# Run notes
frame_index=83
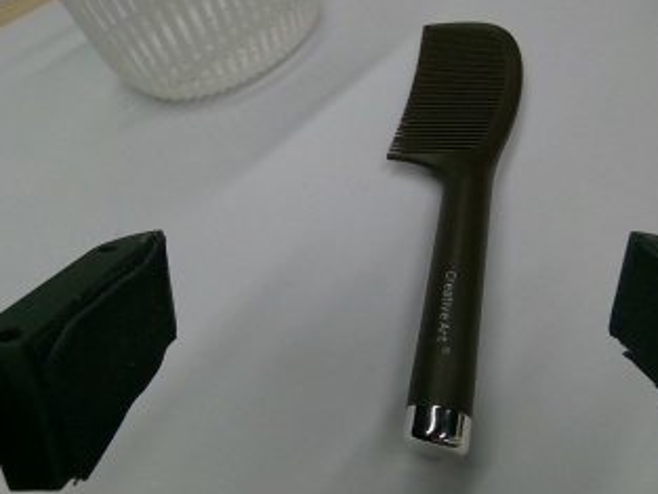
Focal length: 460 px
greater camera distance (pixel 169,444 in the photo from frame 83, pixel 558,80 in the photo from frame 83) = pixel 558,80 in the photo from frame 83
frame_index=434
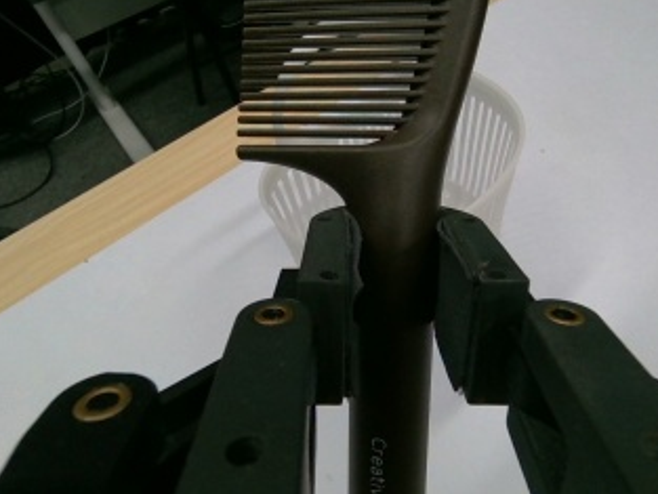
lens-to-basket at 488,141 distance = 26.0 centimeters
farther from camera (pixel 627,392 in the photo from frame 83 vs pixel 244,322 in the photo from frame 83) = pixel 244,322 in the photo from frame 83
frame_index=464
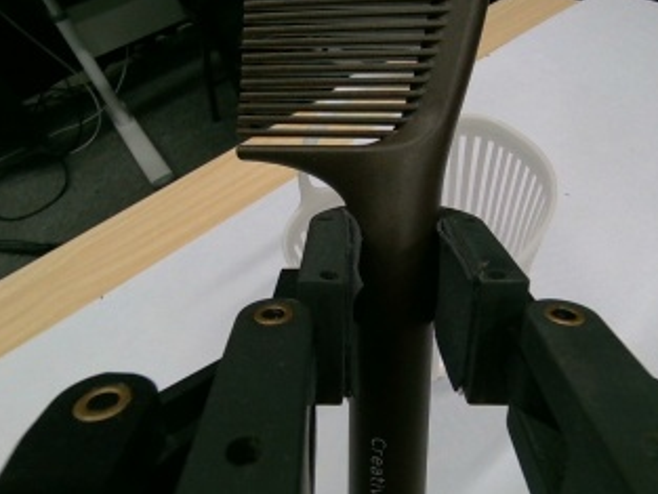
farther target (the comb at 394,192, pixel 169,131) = pixel 169,131
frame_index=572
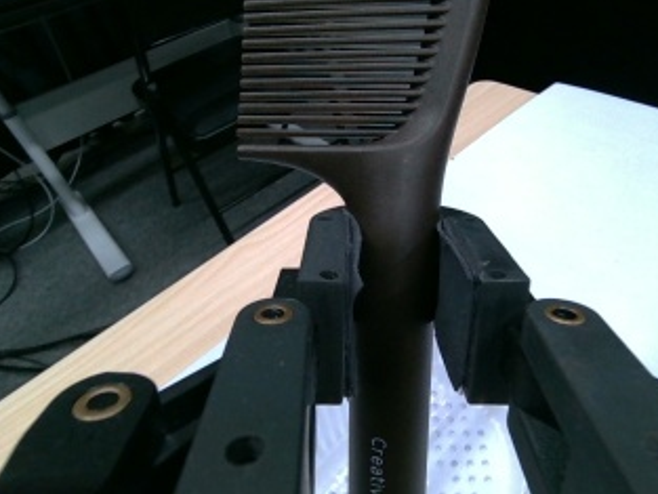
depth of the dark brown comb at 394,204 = 9.5 centimeters
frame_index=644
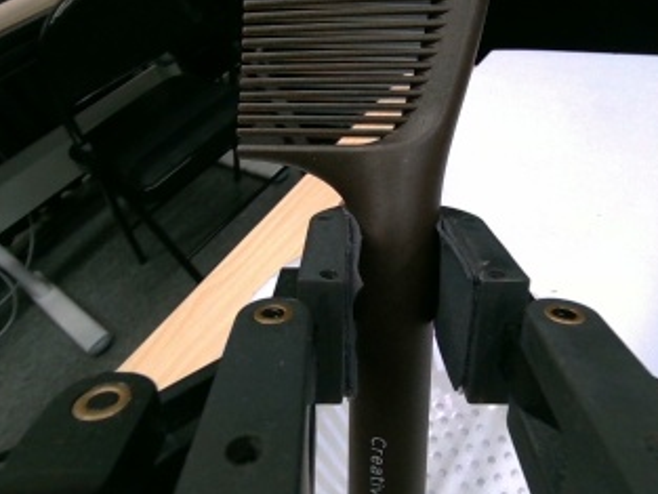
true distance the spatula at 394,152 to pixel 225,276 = 32.3 centimeters
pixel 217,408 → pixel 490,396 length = 5.2 centimeters
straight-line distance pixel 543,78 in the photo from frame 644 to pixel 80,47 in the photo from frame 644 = 75.1 centimeters
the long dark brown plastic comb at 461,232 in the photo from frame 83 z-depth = 15.7 centimeters
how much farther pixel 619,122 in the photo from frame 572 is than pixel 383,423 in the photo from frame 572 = 32.7 centimeters
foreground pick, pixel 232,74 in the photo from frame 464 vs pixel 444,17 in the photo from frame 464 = pixel 444,17 in the photo from frame 464
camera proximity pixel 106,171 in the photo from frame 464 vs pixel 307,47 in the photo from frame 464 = pixel 307,47 in the photo from frame 464
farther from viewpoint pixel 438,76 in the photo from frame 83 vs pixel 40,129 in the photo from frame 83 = pixel 40,129 in the photo from frame 83
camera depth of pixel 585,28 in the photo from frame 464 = 44.5 centimeters
